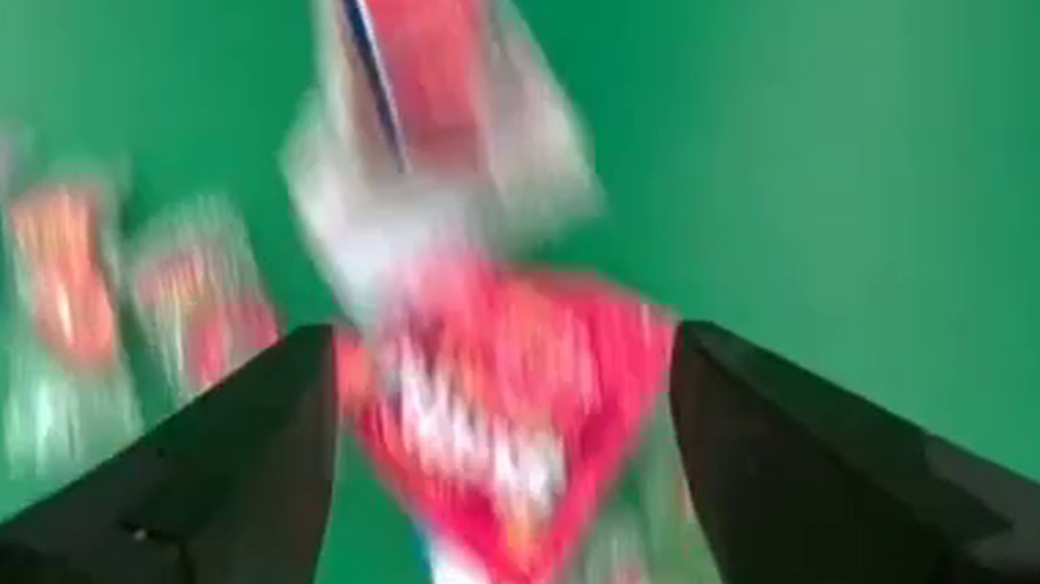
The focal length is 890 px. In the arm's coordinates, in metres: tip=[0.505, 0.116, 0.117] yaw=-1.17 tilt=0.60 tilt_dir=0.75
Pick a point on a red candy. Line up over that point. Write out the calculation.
Red candy: pixel (500, 407)
Going straight down, the gripper lands at: (560, 392)
Error right in the picture ~ -0.014 m
Error up in the picture ~ -0.004 m
Picture right, in the arm's axes = (cos(yaw), sin(yaw)) = (cos(-1.17), sin(-1.17)) = (0.390, -0.921)
Picture up, in the arm's axes = (-sin(yaw), cos(yaw)) = (0.921, 0.390)
Move = error right * picture right + error up * picture up = -0.014 * (0.390, -0.921) + (-0.004) * (0.921, 0.390) = (-0.009, 0.011) m
Goal = tip + move = (0.505, 0.116) + (-0.009, 0.011) = (0.496, 0.127) m
Length of the move = sqrt((-0.009)**2 + 0.011**2) = 0.014 m
Lined up before moving (within 0.02 m)? 0.014 < 0.02, so yes
